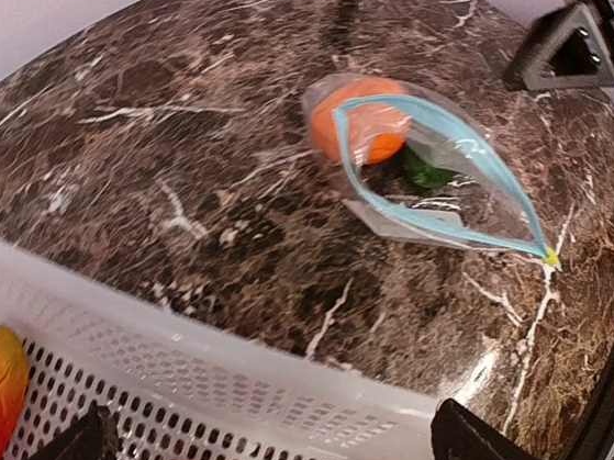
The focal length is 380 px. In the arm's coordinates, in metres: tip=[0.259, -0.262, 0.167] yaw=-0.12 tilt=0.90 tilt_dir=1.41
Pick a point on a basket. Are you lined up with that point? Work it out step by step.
Basket: at (194, 393)
Where the gripper would land if lowered vertically: (266, 419)
Offset right in the picture ~ -0.043 m
Offset up in the picture ~ 0.015 m
Picture right, in the arm's axes = (cos(yaw), sin(yaw)) = (cos(-0.12), sin(-0.12)) = (0.993, -0.120)
Picture up, in the arm's axes = (-sin(yaw), cos(yaw)) = (0.120, 0.993)
Move = offset right * picture right + offset up * picture up = -0.043 * (0.993, -0.120) + 0.015 * (0.120, 0.993) = (-0.041, 0.020) m
Target = tip + move = (0.259, -0.262) + (-0.041, 0.020) = (0.218, -0.242) m
Distance to move = sqrt((-0.041)**2 + 0.020**2) = 0.046 m
Lined up (within 0.02 m)? 0.046 >= 0.02, so no
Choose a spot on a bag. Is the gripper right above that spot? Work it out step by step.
Bag: at (412, 165)
Where the gripper would land if lowered vertically: (266, 419)
Offset right in the picture ~ 0.123 m
Offset up in the picture ~ 0.187 m
Picture right, in the arm's axes = (cos(yaw), sin(yaw)) = (cos(-0.12), sin(-0.12)) = (0.993, -0.120)
Picture up, in the arm's axes = (-sin(yaw), cos(yaw)) = (0.120, 0.993)
Move = offset right * picture right + offset up * picture up = 0.123 * (0.993, -0.120) + 0.187 * (0.120, 0.993) = (0.145, 0.171) m
Target = tip + move = (0.259, -0.262) + (0.145, 0.171) = (0.404, -0.091) m
Distance to move = sqrt(0.145**2 + 0.171**2) = 0.224 m
Lined up (within 0.02 m)? 0.224 >= 0.02, so no
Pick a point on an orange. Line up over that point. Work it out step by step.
Orange: at (380, 121)
Where the gripper would land if lowered vertically: (266, 419)
Offset right in the picture ~ 0.088 m
Offset up in the picture ~ 0.200 m
Picture right, in the arm's axes = (cos(yaw), sin(yaw)) = (cos(-0.12), sin(-0.12)) = (0.993, -0.120)
Picture up, in the arm's axes = (-sin(yaw), cos(yaw)) = (0.120, 0.993)
Move = offset right * picture right + offset up * picture up = 0.088 * (0.993, -0.120) + 0.200 * (0.120, 0.993) = (0.111, 0.188) m
Target = tip + move = (0.259, -0.262) + (0.111, 0.188) = (0.370, -0.074) m
Distance to move = sqrt(0.111**2 + 0.188**2) = 0.218 m
Lined up before the move (within 0.02 m)? 0.218 >= 0.02, so no
